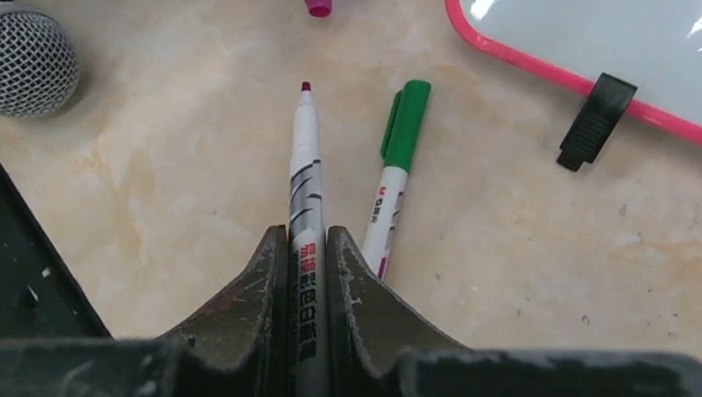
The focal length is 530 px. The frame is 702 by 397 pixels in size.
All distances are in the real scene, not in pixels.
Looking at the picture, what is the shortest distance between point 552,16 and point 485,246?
9.1cm

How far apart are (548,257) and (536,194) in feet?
0.083

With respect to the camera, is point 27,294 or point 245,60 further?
point 245,60

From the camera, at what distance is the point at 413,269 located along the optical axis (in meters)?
0.205

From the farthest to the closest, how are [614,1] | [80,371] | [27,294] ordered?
[27,294], [614,1], [80,371]

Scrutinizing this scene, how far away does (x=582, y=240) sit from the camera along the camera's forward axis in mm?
204

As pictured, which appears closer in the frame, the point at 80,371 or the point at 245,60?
the point at 80,371

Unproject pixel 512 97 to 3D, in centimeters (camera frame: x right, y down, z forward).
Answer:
(6.9, -4.4, 23.0)

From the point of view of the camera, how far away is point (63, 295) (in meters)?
0.212

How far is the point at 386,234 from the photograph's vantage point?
202mm

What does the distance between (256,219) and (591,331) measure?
13.2cm

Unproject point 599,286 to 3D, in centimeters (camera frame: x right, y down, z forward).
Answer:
(9.0, 3.2, 19.8)

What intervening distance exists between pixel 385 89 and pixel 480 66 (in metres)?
0.043

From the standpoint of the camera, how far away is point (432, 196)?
0.216 meters

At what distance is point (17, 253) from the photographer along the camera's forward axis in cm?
22.0

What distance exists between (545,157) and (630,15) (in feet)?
0.199

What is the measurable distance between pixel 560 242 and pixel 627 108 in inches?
2.21

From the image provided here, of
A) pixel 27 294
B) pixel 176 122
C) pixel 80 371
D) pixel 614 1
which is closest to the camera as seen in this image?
pixel 80 371

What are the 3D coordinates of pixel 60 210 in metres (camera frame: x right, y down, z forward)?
(-0.127, 0.005, 0.227)

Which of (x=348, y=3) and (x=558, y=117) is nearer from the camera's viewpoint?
(x=558, y=117)

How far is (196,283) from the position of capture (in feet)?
0.689

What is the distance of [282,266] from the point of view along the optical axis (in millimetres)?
109

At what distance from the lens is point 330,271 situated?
0.109 m
